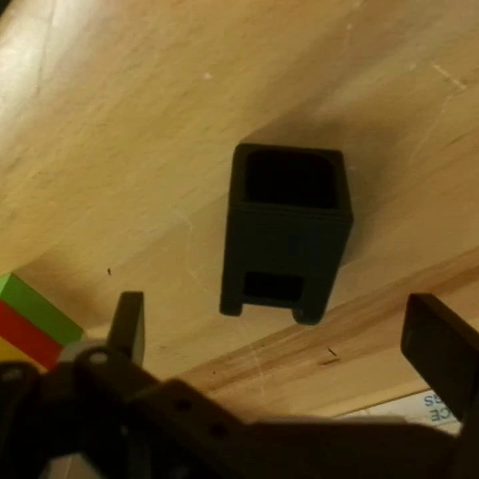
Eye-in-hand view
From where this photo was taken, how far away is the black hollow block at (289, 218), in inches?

About 7 in.

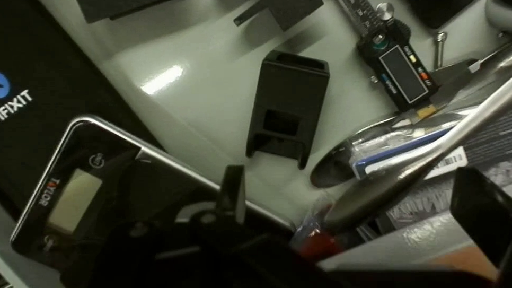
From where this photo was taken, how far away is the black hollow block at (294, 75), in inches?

About 10 in.

